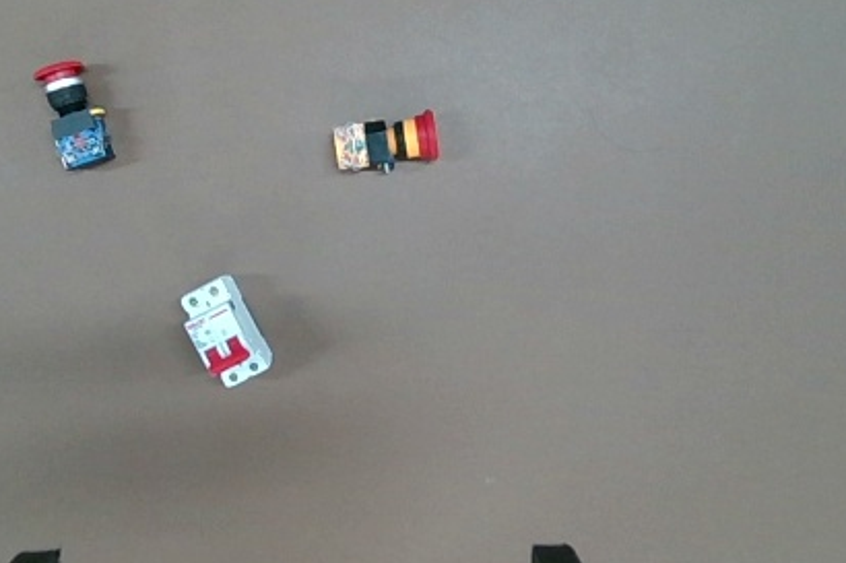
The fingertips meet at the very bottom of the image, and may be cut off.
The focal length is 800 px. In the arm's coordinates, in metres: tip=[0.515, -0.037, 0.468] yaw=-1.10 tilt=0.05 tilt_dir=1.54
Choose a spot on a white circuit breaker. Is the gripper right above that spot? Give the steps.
White circuit breaker: at (223, 330)
Spot straight below the gripper: (358, 292)
Gap right in the picture ≈ -0.095 m
Gap up in the picture ≈ -0.019 m
Picture right, in the arm's axes = (cos(yaw), sin(yaw)) = (cos(-1.10), sin(-1.10)) = (0.454, -0.891)
Picture up, in the arm's axes = (-sin(yaw), cos(yaw)) = (0.891, 0.454)
Move = gap right × picture right + gap up × picture up = -0.095 × (0.454, -0.891) + (-0.019) × (0.891, 0.454) = (-0.060, 0.076) m
New position = tip + move = (0.515, -0.037) + (-0.060, 0.076) = (0.455, 0.039) m
Distance to move = √((-0.060)² + 0.076²) = 0.097 m
Lined up (within 0.02 m)? 0.097 ≥ 0.02, so no
